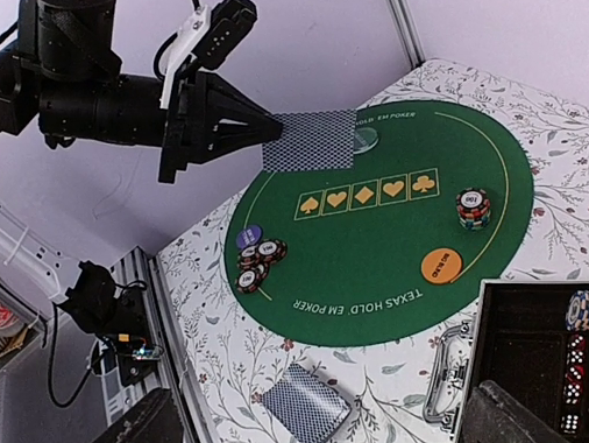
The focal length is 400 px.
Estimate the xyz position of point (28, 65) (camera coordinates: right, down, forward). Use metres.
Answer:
(-0.200, -0.112, 0.235)

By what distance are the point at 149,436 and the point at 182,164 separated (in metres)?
0.247

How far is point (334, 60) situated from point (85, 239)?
62.1 centimetres

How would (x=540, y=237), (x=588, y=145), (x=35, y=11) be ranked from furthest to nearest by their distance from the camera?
(x=588, y=145) > (x=540, y=237) > (x=35, y=11)

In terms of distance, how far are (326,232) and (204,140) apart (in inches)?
11.72

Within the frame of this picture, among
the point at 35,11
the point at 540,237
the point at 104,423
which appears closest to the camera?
the point at 35,11

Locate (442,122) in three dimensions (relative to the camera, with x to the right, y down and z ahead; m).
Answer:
(0.245, -0.163, 0.613)

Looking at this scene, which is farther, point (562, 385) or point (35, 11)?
point (562, 385)

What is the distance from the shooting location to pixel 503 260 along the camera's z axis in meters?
0.408

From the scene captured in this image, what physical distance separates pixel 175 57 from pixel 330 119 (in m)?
0.151

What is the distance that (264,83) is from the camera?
72.6 cm

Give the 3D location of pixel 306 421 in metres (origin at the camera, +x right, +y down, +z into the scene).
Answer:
(0.010, 0.200, 0.364)

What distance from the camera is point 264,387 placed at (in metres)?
0.445

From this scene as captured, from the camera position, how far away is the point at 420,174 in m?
0.559

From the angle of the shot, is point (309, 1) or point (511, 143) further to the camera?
point (309, 1)

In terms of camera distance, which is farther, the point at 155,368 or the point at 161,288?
the point at 161,288

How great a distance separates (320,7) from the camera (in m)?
0.689

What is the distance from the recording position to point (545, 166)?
1.515ft

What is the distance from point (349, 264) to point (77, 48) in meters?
0.399

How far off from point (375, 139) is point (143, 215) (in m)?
0.468

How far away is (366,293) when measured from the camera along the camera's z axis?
1.537 feet

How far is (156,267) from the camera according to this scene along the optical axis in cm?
70.7

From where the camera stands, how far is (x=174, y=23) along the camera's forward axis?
602 mm
